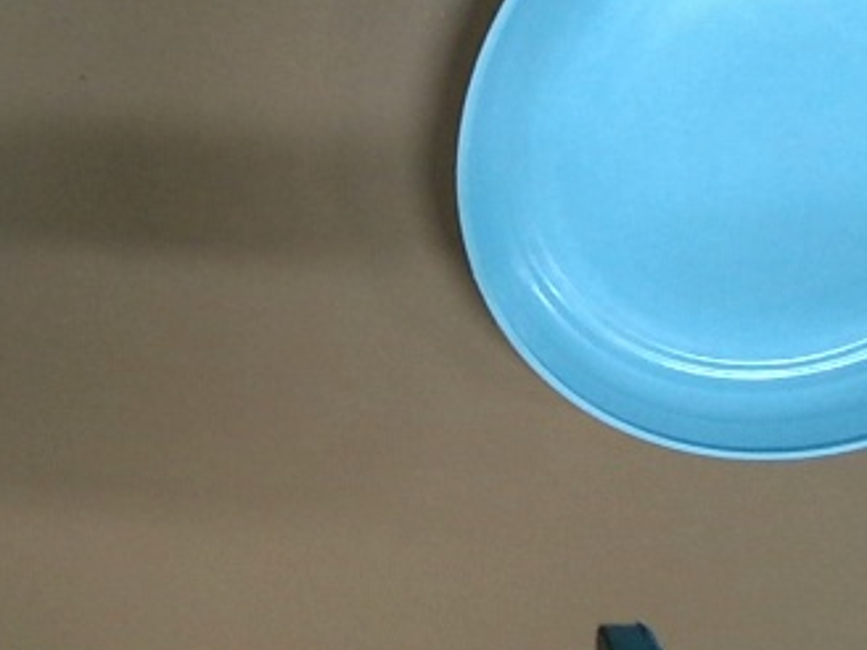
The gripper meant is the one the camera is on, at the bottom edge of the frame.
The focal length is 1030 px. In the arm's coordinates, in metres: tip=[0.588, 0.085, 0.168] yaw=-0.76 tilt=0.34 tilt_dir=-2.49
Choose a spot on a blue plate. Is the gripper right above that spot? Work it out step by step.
Blue plate: at (831, 125)
Going straight down, the gripper lands at: (354, 218)
Offset right in the picture ≈ 0.138 m
Offset up in the picture ≈ 0.032 m
Picture right, in the arm's axes = (cos(yaw), sin(yaw)) = (cos(-0.76), sin(-0.76)) = (0.725, -0.689)
Picture up, in the arm's axes = (-sin(yaw), cos(yaw)) = (0.689, 0.725)
Move = offset right × picture right + offset up × picture up = 0.138 × (0.725, -0.689) + 0.032 × (0.689, 0.725) = (0.122, -0.072) m
New position = tip + move = (0.588, 0.085) + (0.122, -0.072) = (0.710, 0.013) m
Length of the move = √(0.122² + (-0.072)²) = 0.142 m
Lined up (within 0.02 m)? 0.142 ≥ 0.02, so no
